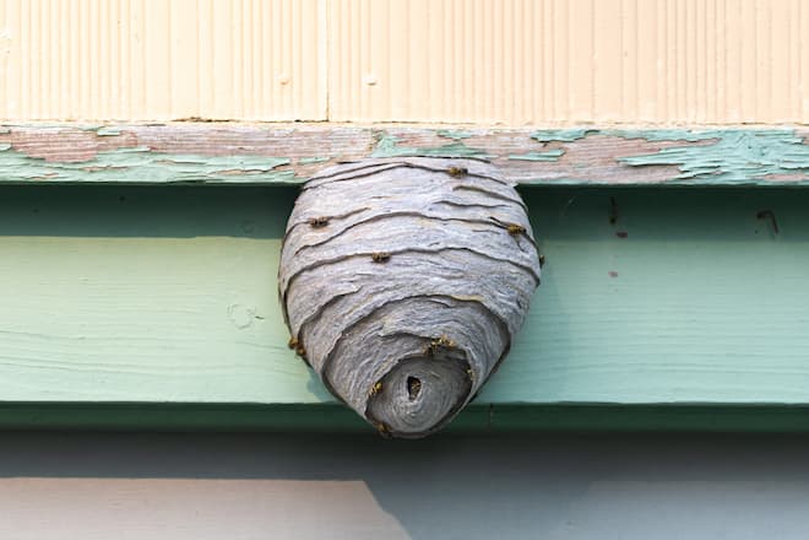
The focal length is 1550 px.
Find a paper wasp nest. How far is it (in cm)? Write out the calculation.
Pixel: (406, 285)
Opposite edges: (379, 430), (430, 160)
Span in pixels = sqrt((430 - 379)^2 + (430 - 160)^2) = 275 px
Physical span ≈ 17.5 cm
Distance = focal length * physical span / span in pixels = 1550 * 17.5 / 275 = 98.6 cm
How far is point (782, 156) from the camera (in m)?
1.04
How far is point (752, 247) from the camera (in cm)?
107.8
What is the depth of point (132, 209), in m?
1.06
